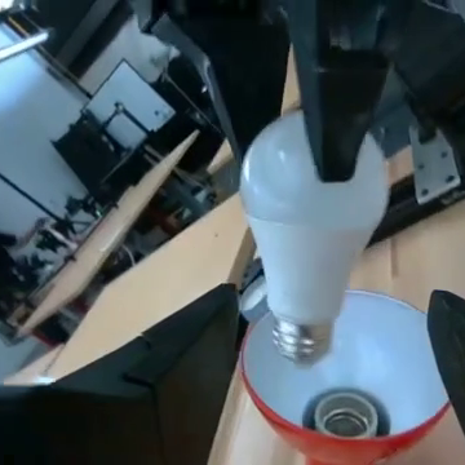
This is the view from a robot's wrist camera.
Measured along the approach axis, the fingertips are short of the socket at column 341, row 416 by 5.0 inches.
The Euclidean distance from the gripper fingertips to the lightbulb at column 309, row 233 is 2.3 inches.
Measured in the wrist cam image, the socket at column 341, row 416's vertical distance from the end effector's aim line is 6.1 inches down.
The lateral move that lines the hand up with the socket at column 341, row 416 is 0.8 inches to the right.
